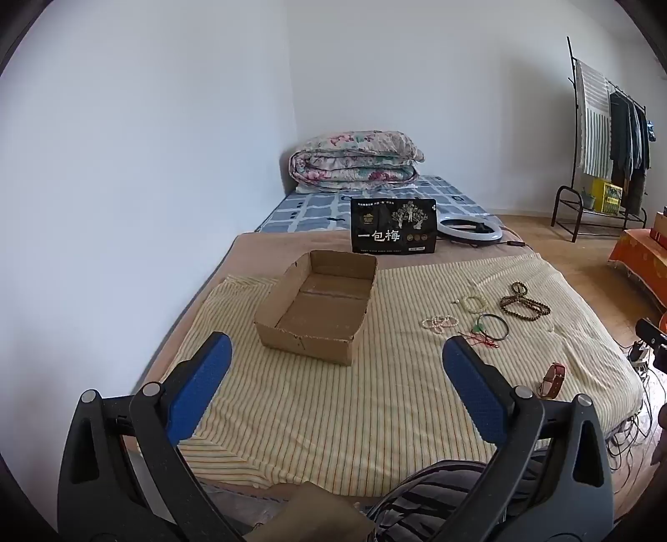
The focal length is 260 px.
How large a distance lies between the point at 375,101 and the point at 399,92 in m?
0.184

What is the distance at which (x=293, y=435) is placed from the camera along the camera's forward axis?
281mm

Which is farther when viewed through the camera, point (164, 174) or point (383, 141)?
point (383, 141)

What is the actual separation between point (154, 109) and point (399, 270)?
2.242 ft

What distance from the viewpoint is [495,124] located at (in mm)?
1487

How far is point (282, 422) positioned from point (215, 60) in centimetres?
94.5

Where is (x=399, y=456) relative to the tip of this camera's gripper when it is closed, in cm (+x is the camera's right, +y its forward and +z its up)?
(8.1, 11.1, -20.2)

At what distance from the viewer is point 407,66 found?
136.8 centimetres

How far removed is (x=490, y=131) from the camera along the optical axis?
5.010ft

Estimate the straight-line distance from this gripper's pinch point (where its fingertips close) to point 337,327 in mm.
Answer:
335

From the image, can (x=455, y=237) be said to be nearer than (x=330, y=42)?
Yes

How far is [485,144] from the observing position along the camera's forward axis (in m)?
1.583

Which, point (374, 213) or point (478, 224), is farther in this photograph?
point (478, 224)

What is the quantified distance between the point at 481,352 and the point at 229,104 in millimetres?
982

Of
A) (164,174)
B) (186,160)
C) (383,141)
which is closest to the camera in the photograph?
(164,174)

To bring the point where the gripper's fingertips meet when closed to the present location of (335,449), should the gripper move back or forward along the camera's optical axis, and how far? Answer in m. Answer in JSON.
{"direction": "forward", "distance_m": 0.129}

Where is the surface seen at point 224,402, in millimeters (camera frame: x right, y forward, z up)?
(-166, 321, -211)

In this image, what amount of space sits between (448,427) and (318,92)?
191.1 centimetres

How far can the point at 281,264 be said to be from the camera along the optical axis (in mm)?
680

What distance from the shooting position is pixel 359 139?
4.132 ft

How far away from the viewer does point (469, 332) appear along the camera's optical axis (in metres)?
0.410

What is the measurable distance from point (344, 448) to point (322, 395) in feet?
0.302

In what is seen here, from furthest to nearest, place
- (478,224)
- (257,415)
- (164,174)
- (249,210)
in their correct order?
(249,210) > (478,224) > (164,174) > (257,415)

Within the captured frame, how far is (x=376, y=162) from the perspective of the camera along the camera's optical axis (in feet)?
4.312

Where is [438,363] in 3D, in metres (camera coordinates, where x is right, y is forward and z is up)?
(0.166, 0.363, -0.160)

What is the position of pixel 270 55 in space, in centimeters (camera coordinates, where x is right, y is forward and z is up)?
(-34.0, 100.8, 110.4)

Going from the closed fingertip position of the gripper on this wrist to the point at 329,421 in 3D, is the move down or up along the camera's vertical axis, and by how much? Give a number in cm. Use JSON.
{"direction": "down", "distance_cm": 17.9}
